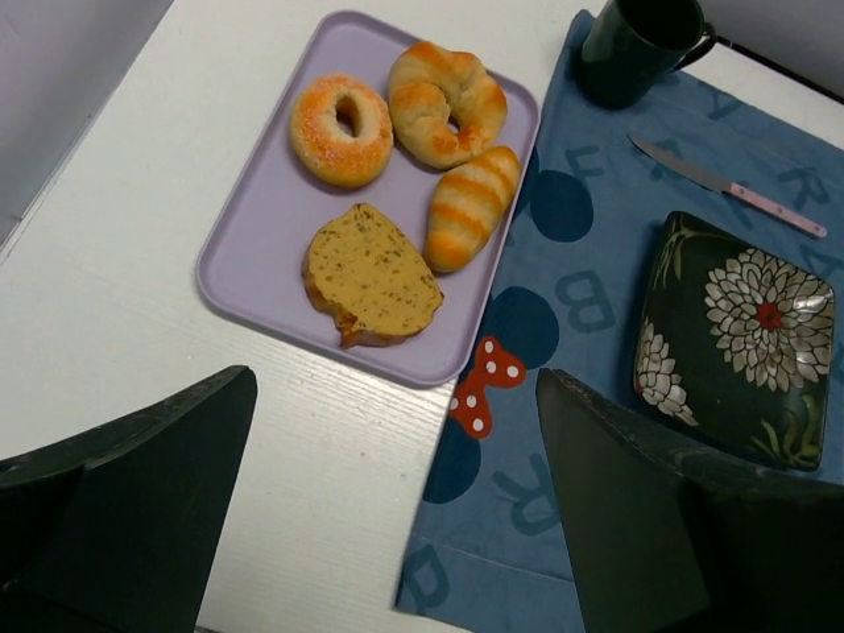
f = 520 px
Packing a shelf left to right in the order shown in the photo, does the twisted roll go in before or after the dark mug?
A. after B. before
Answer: B
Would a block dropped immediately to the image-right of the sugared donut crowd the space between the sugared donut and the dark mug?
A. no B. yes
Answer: B
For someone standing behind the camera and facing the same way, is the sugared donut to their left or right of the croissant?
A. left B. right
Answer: A
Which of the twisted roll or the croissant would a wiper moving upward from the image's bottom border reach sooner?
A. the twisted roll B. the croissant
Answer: B
